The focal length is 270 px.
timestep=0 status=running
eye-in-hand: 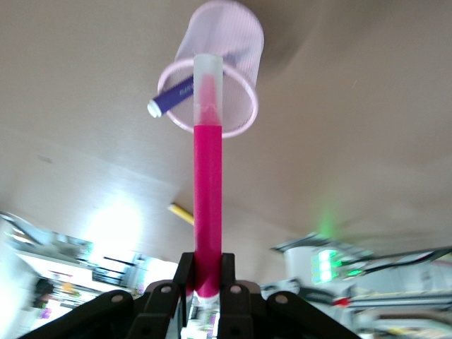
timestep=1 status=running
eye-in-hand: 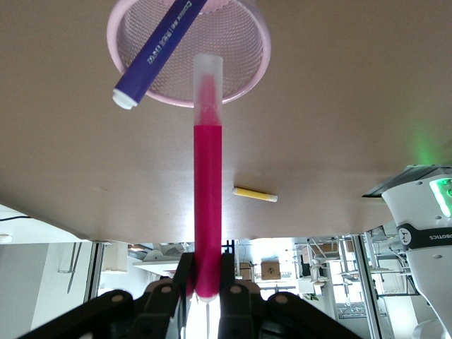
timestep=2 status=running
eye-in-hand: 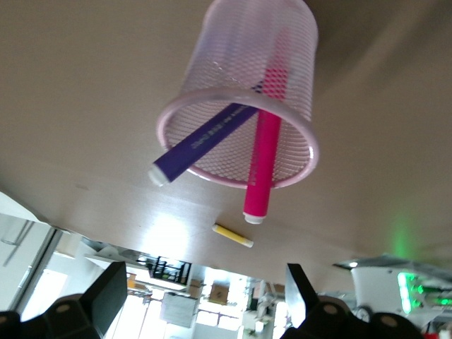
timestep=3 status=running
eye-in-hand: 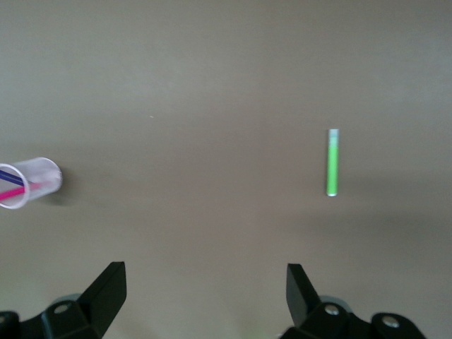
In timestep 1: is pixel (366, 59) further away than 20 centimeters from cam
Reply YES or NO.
YES

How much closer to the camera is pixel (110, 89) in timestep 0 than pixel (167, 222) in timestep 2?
30.5 centimeters

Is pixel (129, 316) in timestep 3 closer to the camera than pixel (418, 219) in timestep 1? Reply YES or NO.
NO

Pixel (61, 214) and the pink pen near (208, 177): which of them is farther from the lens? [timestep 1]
pixel (61, 214)

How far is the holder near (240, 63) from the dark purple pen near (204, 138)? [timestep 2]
~4.2 centimeters

